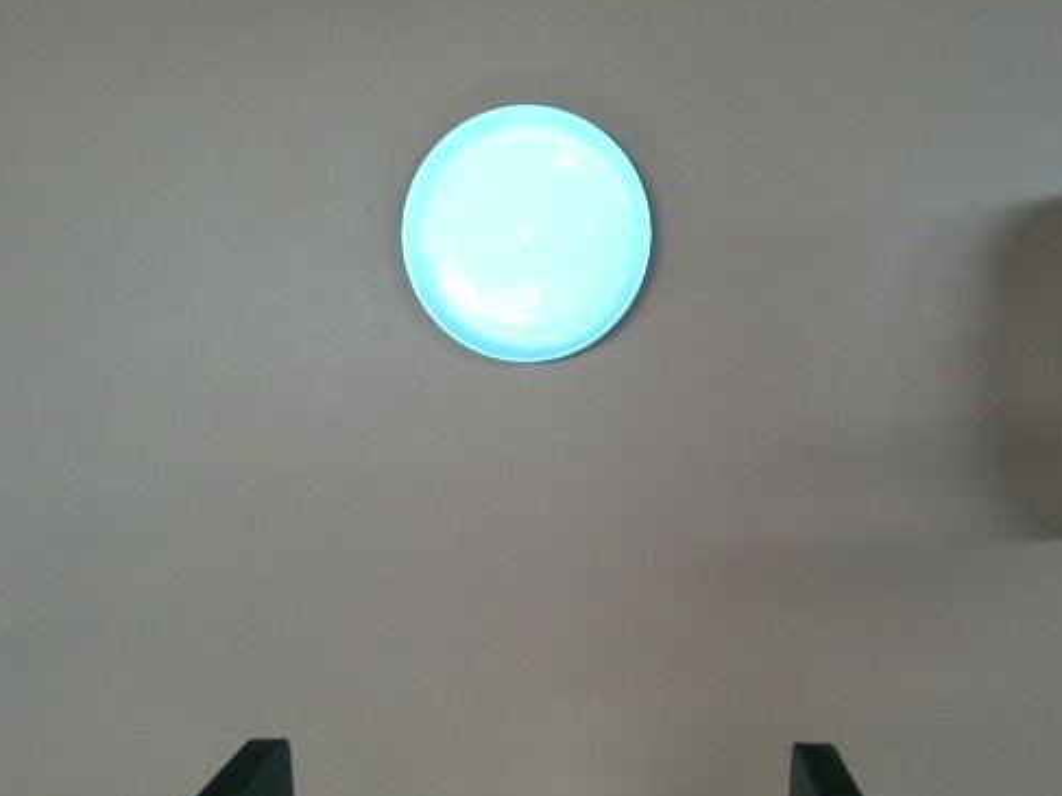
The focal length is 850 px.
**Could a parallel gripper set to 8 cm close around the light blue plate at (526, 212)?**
No

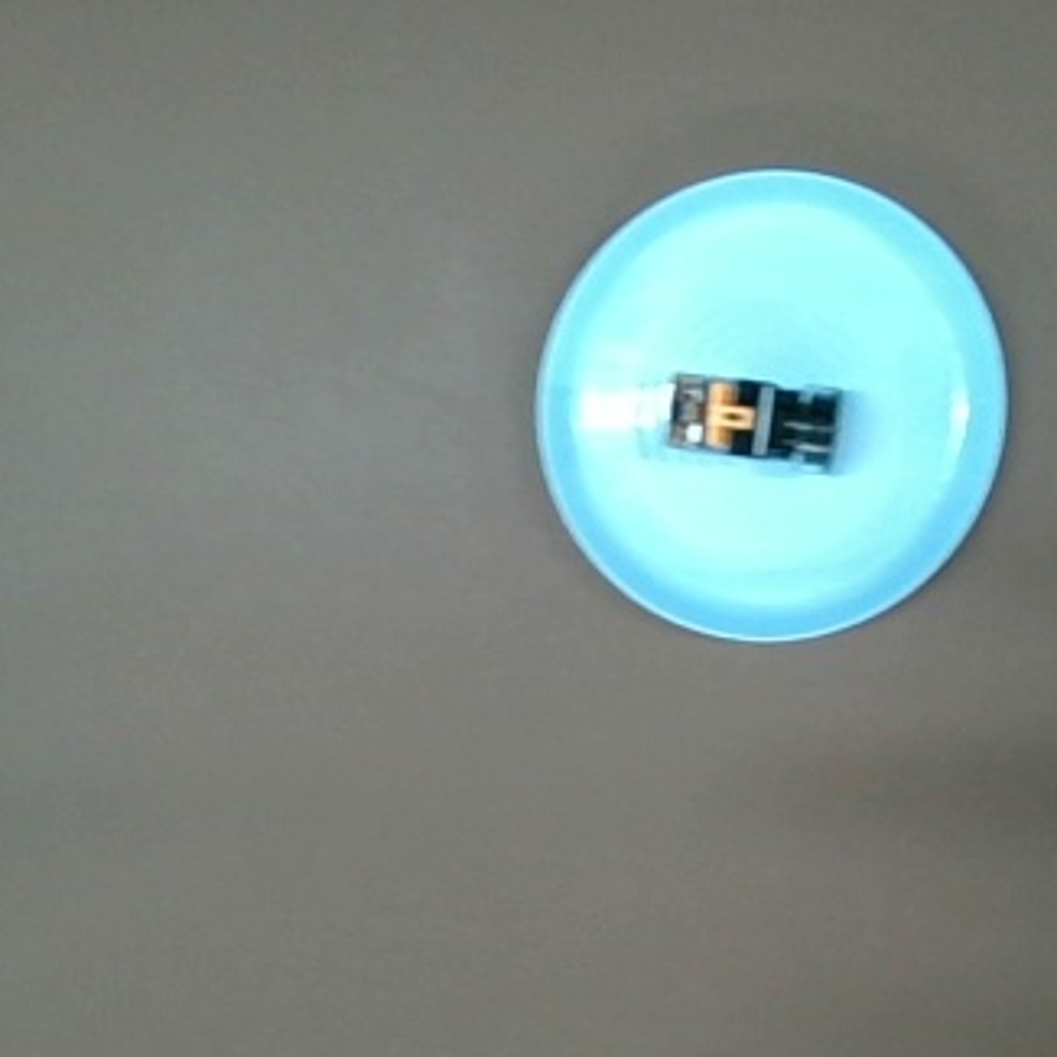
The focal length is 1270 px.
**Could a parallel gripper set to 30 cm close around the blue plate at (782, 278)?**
Yes

